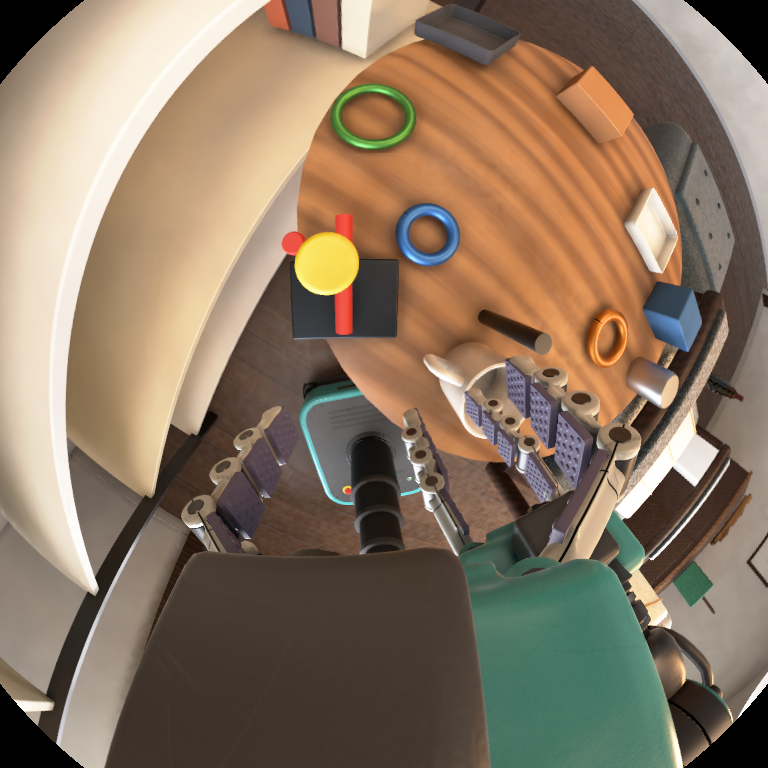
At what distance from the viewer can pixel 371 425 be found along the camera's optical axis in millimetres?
1081

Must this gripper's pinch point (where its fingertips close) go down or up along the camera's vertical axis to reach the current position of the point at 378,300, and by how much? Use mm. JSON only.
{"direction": "up", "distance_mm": 101}

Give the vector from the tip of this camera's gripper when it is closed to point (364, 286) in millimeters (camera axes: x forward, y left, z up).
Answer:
(157, 27, 115)

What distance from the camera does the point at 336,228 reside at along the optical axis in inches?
10.31

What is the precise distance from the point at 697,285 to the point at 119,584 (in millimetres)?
3409

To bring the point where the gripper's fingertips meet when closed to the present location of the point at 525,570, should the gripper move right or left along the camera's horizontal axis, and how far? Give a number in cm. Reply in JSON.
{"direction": "right", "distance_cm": 2.2}

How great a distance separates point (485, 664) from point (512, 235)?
394 mm

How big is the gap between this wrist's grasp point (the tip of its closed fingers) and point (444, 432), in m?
0.281

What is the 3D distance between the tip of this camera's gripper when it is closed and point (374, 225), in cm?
23.9

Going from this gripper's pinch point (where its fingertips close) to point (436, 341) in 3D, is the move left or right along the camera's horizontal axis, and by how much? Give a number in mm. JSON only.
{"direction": "right", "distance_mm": 59}

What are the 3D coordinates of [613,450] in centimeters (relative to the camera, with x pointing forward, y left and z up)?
(6.4, -6.5, -1.9)

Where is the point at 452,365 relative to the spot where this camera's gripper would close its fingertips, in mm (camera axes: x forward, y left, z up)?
(184, -73, 31)

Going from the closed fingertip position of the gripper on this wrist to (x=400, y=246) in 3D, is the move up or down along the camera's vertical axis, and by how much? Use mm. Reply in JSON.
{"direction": "up", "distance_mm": 160}

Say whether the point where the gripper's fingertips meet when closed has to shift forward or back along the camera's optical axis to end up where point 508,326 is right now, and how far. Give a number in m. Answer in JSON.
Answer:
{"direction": "forward", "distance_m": 0.128}

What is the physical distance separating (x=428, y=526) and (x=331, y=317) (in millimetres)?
1717

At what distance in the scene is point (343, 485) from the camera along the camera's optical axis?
118.1 cm

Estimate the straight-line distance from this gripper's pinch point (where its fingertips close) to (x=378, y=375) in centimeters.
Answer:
21.9

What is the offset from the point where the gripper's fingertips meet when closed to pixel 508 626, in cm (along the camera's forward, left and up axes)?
(-12.2, -1.0, -2.3)

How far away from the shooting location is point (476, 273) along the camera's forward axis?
0.329 m

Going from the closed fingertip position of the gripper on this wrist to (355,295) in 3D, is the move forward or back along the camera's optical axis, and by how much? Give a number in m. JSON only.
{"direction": "forward", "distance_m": 0.160}
